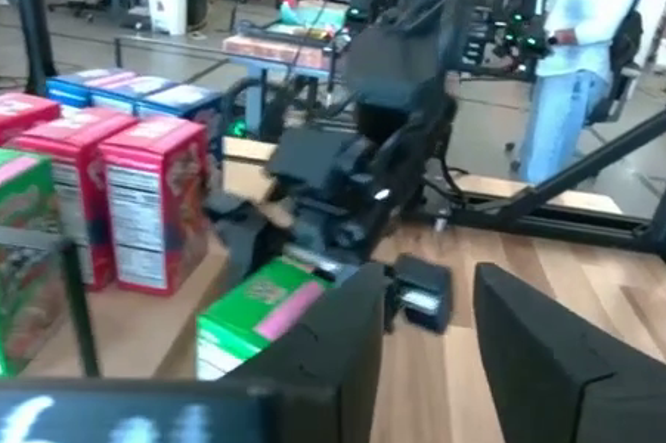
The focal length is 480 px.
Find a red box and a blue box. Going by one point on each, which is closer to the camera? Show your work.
Red box: at (154, 155), depth ≈ 31.9 cm
Blue box: at (189, 102), depth ≈ 41.6 cm
Depths: 31.9 < 41.6
Answer: red box
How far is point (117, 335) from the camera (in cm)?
33.2
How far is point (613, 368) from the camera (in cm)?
6.1
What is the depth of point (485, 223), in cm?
64.2
